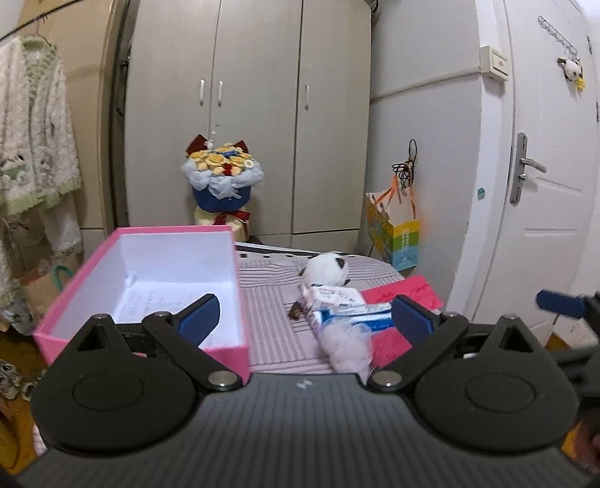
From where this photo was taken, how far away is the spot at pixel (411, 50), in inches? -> Roughly 34.2 in.
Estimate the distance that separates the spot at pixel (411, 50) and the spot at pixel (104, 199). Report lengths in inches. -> Looks like 57.2 in.
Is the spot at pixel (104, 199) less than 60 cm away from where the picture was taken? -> no
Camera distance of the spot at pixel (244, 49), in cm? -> It's roughly 93.4 cm from the lens.
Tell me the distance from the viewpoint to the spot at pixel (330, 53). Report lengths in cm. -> About 104.3 cm.
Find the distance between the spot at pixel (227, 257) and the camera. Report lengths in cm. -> The camera is 46.7 cm from the spot at pixel (227, 257).
